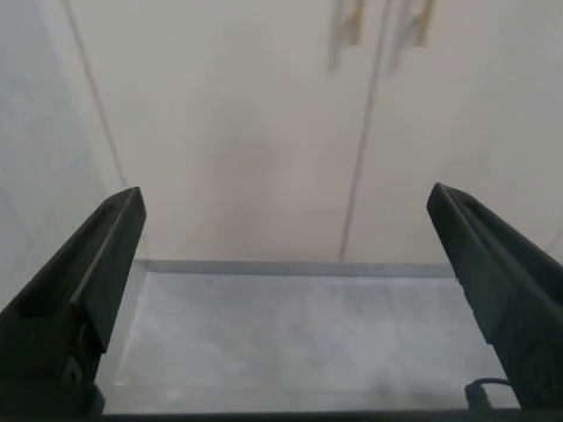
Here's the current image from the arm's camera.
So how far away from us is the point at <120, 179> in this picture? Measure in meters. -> 0.629 m
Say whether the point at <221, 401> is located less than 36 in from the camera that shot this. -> yes
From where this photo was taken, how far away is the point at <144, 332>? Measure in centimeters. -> 76.5 cm
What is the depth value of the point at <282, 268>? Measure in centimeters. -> 88.4 cm
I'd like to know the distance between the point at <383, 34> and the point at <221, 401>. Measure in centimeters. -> 64.4 cm
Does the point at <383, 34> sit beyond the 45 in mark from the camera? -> no
